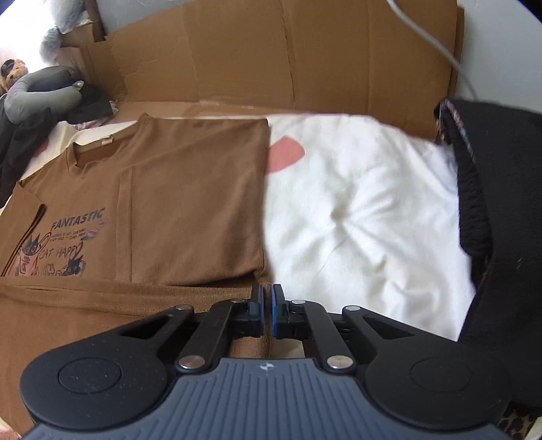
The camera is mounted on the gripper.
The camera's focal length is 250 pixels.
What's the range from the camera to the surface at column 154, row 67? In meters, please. 0.432 m
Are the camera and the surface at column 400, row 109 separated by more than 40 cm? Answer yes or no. no
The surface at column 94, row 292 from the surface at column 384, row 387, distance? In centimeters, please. 19.6 cm
